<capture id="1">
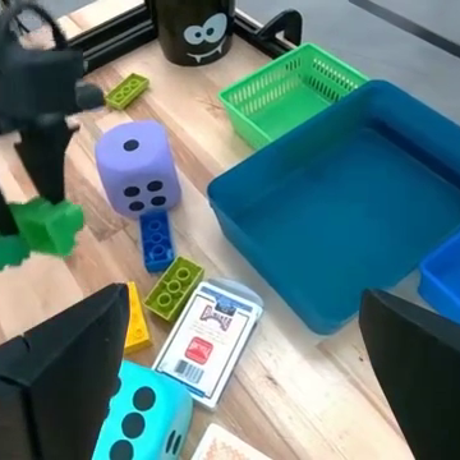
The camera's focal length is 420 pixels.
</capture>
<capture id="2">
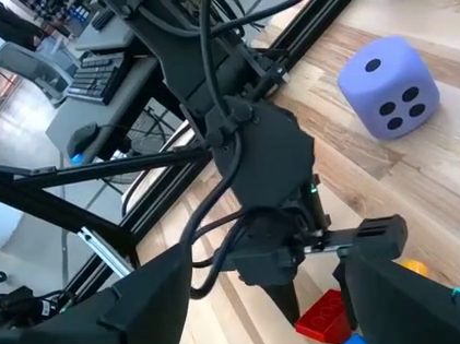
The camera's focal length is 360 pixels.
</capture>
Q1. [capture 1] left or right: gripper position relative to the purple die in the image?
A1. right

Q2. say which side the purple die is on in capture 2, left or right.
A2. right

